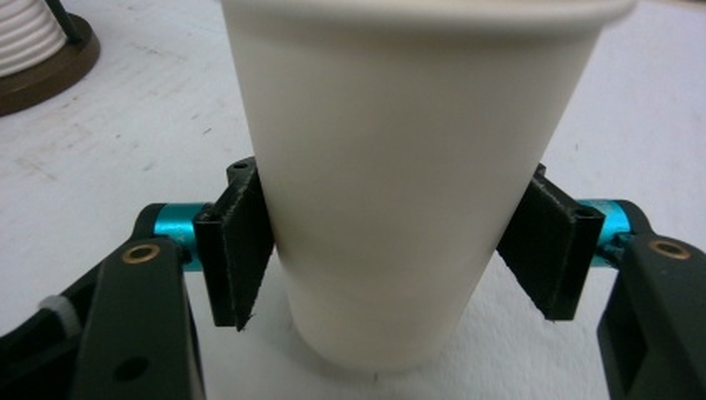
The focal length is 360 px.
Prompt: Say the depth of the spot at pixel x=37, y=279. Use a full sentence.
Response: By my estimate, the spot at pixel x=37, y=279 is 13.1cm from the camera.

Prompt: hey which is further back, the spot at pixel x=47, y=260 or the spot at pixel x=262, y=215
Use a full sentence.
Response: Comparing the spot at pixel x=262, y=215 and the spot at pixel x=47, y=260, the more distant object is the spot at pixel x=47, y=260.

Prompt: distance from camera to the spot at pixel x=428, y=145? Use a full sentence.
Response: Seen from the camera, the spot at pixel x=428, y=145 lies at a depth of 5.1cm.

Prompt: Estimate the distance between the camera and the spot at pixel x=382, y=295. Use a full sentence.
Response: The z-distance from the camera to the spot at pixel x=382, y=295 is 7.4cm.

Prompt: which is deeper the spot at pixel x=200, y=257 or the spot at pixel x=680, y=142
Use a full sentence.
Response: In terms of distance to the camera, between the spot at pixel x=200, y=257 and the spot at pixel x=680, y=142 the larger belongs to the spot at pixel x=680, y=142.

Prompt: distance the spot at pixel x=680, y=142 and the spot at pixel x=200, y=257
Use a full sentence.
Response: The spot at pixel x=200, y=257 lies at a distance from the spot at pixel x=680, y=142 of about 21.8cm.

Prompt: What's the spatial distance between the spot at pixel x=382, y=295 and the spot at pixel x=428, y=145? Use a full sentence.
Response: distance from the spot at pixel x=382, y=295 to the spot at pixel x=428, y=145 is roughly 3.6cm

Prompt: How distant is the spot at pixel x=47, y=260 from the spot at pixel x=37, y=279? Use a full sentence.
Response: The estimated distance from the spot at pixel x=47, y=260 to the spot at pixel x=37, y=279 is 0.8cm.

